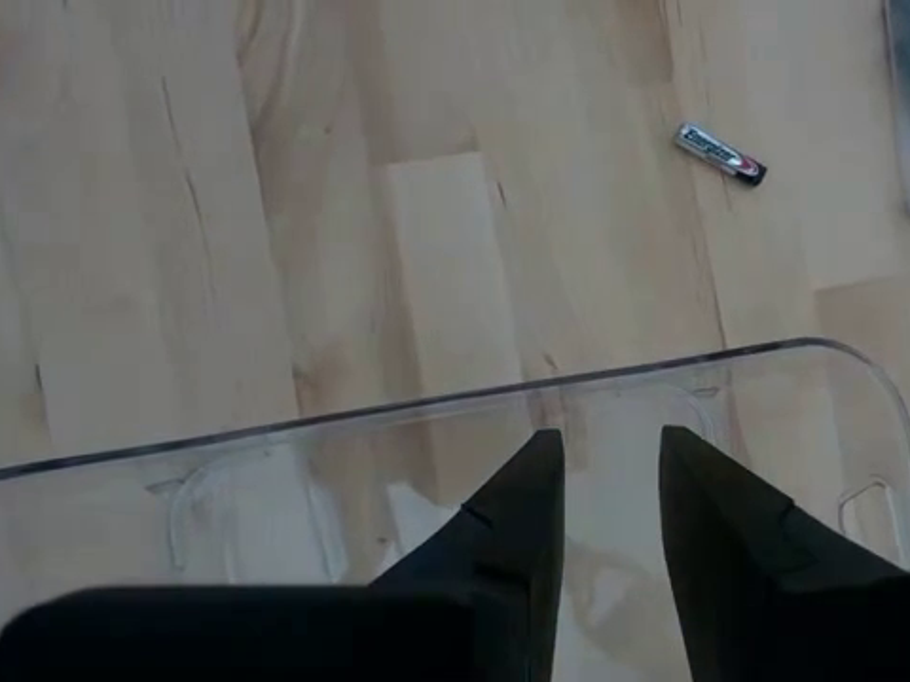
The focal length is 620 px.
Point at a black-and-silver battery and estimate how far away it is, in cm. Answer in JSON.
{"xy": [696, 141], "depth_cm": 27.2}
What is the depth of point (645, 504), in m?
0.27
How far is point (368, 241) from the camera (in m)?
0.26
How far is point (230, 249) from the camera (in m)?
0.25
